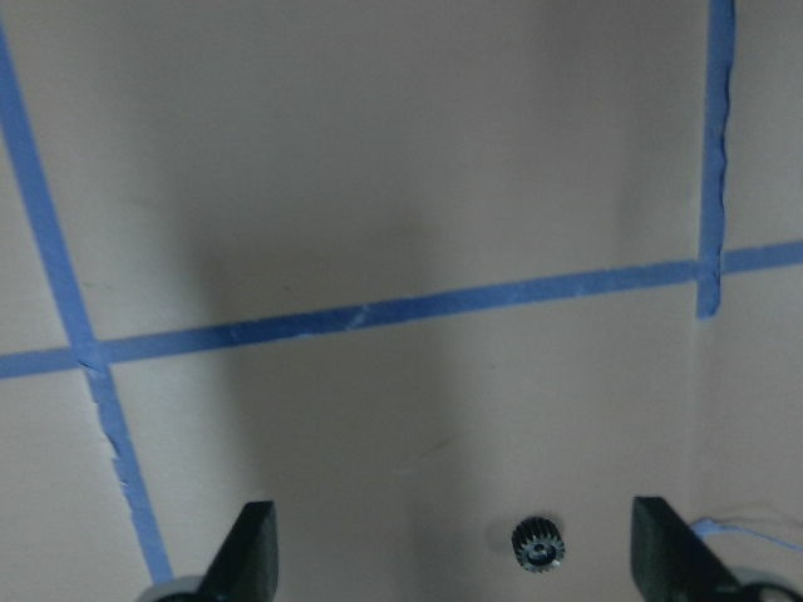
[request] With the blue tape at 26,163 as reference, answer right or left: where is the small toothed gear at 540,548 in the image?
[reply] Right
[request] Would the fingertips undershoot the small toothed gear at 540,548 if the gripper advanced 20 centimetres?
[reply] No
[request] In the displayed image, does the small toothed gear at 540,548 lie down or up relative to the blue tape at 26,163?
[reply] Down
